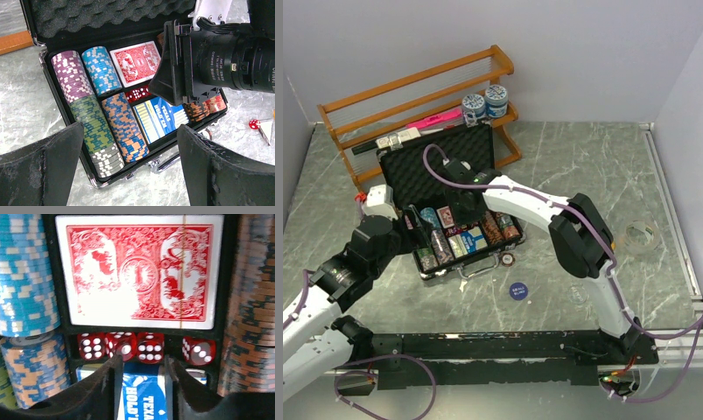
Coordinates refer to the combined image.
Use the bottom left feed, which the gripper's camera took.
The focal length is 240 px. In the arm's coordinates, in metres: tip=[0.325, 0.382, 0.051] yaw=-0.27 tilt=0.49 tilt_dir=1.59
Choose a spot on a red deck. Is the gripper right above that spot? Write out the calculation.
Red deck: at (138, 269)
Going straight down, the gripper lands at: (146, 352)
Gap right in the picture ≈ -0.004 m
Gap up in the picture ≈ 0.053 m
Picture right, in the arm's axes = (cos(yaw), sin(yaw)) = (cos(-0.27), sin(-0.27)) = (0.964, -0.267)
Picture up, in the arm's axes = (-sin(yaw), cos(yaw)) = (0.267, 0.964)
Move = gap right · picture right + gap up · picture up = -0.004 · (0.964, -0.267) + 0.053 · (0.267, 0.964) = (0.010, 0.052) m
Goal = tip + move = (0.325, 0.382) + (0.010, 0.052) = (0.335, 0.434) m
Length of the move = √(0.010² + 0.052²) = 0.053 m
Lined up (within 0.02 m)? 0.053 ≥ 0.02, so no
